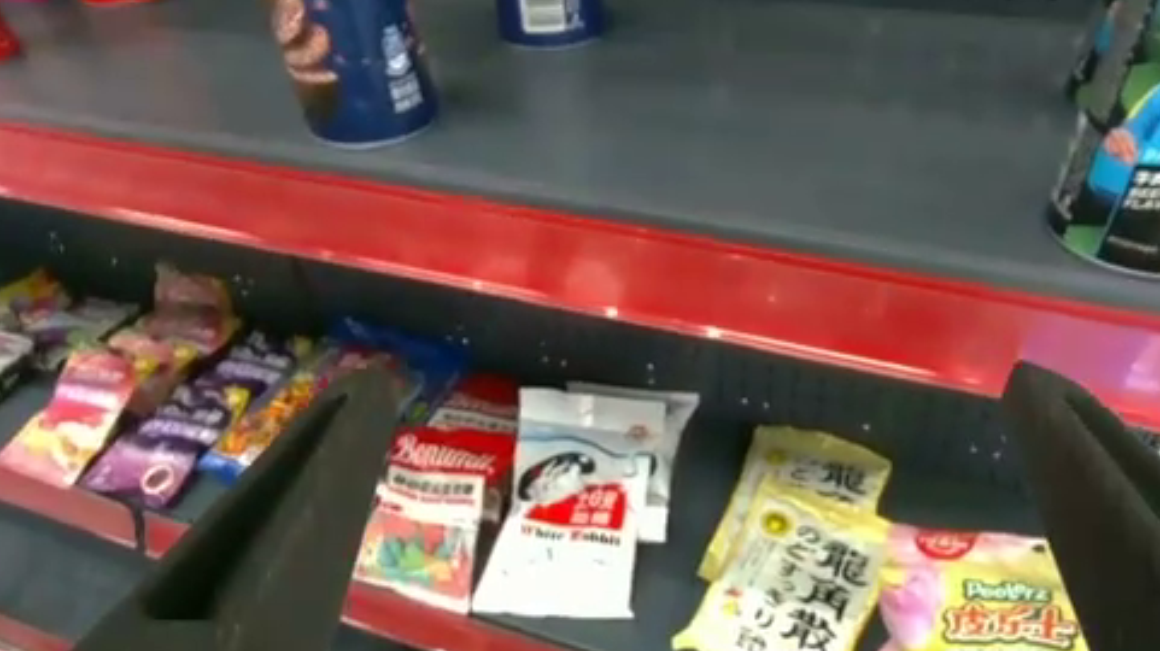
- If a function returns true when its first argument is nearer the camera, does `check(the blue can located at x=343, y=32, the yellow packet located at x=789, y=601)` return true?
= yes
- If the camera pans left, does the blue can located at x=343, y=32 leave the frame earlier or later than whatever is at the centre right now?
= later
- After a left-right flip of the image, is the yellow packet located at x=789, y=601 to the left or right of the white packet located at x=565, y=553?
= left
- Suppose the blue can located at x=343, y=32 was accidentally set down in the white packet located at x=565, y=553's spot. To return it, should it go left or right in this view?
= left
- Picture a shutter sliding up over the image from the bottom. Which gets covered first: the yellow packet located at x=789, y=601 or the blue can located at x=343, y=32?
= the yellow packet
